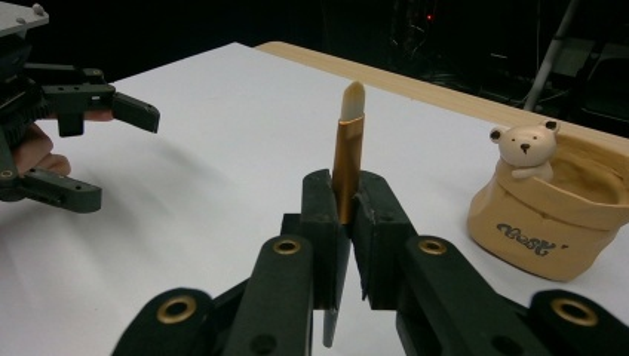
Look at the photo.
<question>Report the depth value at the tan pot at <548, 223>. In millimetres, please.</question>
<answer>I'd estimate 192 mm.</answer>
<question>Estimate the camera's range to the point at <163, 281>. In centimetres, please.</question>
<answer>It's roughly 23.7 cm from the lens.</answer>
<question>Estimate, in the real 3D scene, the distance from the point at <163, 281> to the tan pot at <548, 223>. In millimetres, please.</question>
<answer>Estimated: 261 mm.</answer>
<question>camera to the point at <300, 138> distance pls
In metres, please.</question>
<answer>The depth is 0.373 m.</answer>
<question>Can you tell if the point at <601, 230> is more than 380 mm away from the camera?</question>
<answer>No</answer>
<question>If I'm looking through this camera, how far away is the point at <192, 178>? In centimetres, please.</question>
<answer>Depth: 32.7 cm.</answer>
